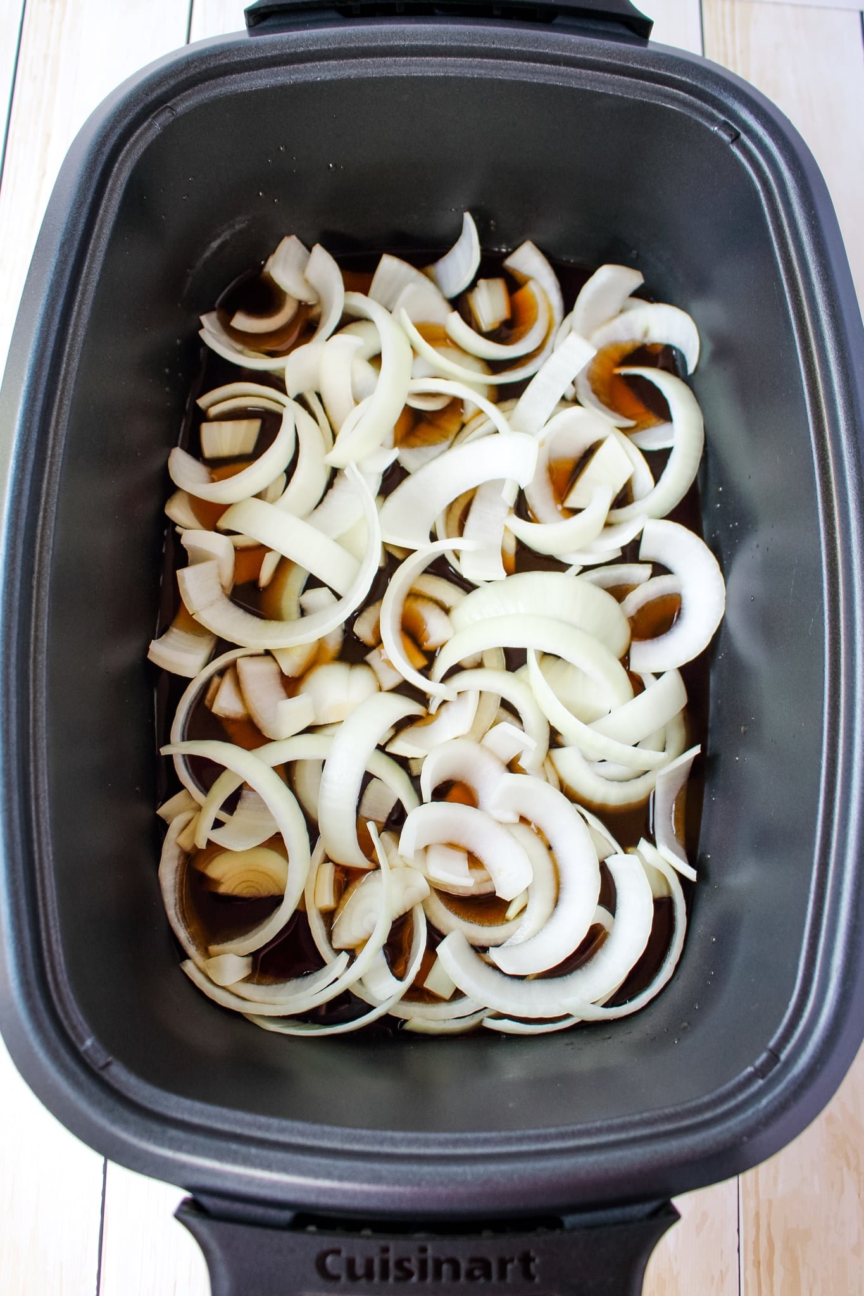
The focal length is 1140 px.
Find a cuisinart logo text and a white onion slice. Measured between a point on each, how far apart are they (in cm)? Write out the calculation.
Cuisinart logo text: at (424, 1266), depth ≈ 32.1 cm
White onion slice: at (281, 819), depth ≈ 41.2 cm
Difference across the image ≈ 12.3 cm
Depth difference = 41.2 − 32.1 = 9.1 cm
Total distance = √(difference across the image² + depth difference²) = √(12.3² + 9.1²) = 15.3 cm
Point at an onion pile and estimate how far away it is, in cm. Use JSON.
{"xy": [434, 648], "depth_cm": 43.7}
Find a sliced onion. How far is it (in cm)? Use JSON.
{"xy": [568, 867], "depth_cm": 41.1}
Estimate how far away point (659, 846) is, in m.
0.424
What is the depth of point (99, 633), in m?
0.400
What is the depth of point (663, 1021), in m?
0.413
